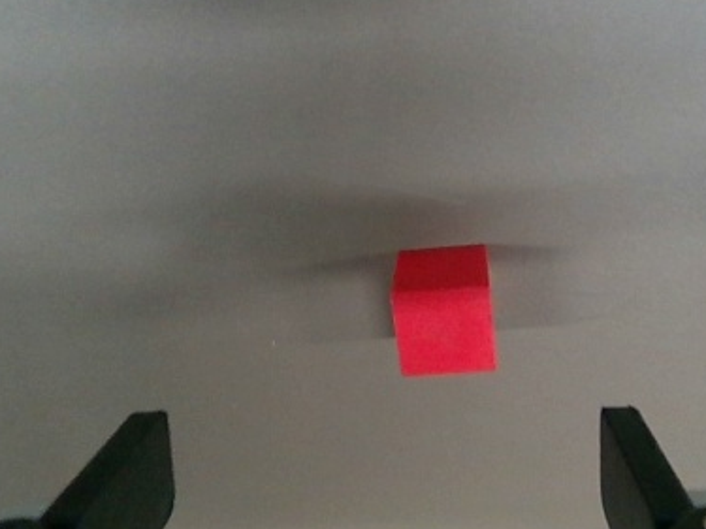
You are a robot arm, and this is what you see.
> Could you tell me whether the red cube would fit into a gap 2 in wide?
yes
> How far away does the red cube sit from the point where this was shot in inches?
10.1 in
